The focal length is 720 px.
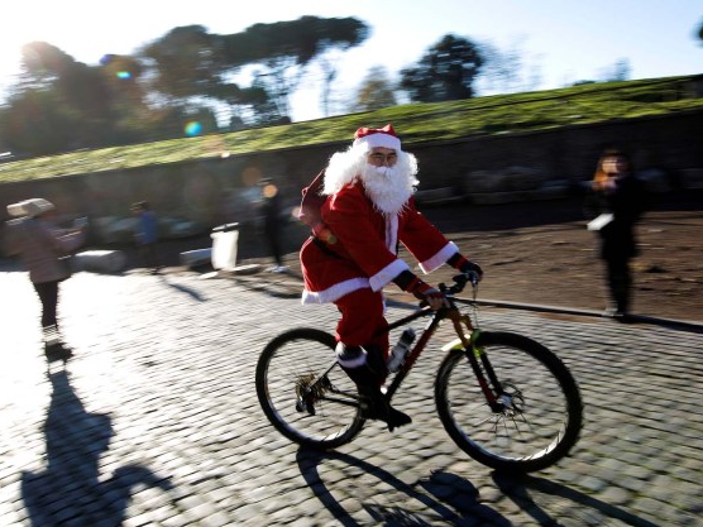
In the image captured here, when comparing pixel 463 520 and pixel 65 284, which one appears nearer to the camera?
pixel 463 520

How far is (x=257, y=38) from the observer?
2606 inches

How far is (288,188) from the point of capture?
21651 millimetres

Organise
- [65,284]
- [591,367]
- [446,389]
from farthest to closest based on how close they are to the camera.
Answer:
[65,284]
[591,367]
[446,389]

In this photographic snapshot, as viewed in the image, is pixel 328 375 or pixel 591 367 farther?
pixel 591 367

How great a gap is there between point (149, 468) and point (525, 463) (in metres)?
2.11

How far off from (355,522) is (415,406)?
1.53 meters

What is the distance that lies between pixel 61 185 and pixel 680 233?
1991 centimetres

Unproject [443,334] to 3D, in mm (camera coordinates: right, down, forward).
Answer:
(852, 658, 6632)

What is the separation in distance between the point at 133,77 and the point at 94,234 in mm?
40669

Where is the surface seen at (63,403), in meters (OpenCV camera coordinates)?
(-2.28, 1.11, 5.74)

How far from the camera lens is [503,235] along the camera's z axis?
13.9 metres

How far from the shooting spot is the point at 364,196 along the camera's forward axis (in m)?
3.67

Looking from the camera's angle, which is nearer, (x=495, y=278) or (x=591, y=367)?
(x=591, y=367)

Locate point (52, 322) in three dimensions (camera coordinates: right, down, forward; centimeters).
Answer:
(-325, 65, 788)

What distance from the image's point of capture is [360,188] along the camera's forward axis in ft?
12.1

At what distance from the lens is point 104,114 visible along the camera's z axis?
6303cm

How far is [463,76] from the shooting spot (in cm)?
5345

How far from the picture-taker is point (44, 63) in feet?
221

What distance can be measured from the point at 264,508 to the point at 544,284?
6603 mm

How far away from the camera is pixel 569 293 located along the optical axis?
28.1ft

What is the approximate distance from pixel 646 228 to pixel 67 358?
984cm

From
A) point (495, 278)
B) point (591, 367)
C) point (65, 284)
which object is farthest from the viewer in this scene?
point (65, 284)
